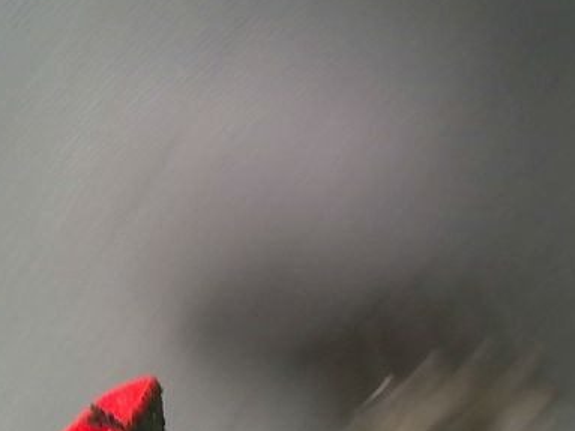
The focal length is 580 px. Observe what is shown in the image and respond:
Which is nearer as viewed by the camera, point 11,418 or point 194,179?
point 194,179

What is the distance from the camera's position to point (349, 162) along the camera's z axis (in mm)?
95

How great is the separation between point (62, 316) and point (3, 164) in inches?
1.21

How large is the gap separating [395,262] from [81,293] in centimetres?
5.9

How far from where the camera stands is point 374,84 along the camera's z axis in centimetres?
8.9

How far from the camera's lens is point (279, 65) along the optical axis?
0.288 ft

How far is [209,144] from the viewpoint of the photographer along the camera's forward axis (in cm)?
9.5

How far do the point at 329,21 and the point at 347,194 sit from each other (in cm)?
2.8

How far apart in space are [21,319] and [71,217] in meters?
0.02

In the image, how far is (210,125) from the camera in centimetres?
9.3

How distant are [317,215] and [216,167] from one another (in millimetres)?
19

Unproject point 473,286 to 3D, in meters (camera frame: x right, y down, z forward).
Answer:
(0.035, 0.013, 0.106)

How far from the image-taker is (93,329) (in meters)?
0.11

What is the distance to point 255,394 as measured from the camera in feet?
0.39

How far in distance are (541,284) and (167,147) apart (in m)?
0.07

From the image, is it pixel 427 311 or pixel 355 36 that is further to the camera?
pixel 427 311

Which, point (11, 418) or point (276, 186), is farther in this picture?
point (11, 418)

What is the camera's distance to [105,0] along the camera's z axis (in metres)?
0.08

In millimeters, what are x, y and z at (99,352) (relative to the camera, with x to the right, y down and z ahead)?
(-37, 27, 116)

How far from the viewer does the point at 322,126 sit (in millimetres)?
92

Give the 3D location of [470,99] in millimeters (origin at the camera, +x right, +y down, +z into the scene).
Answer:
(29, -18, 90)
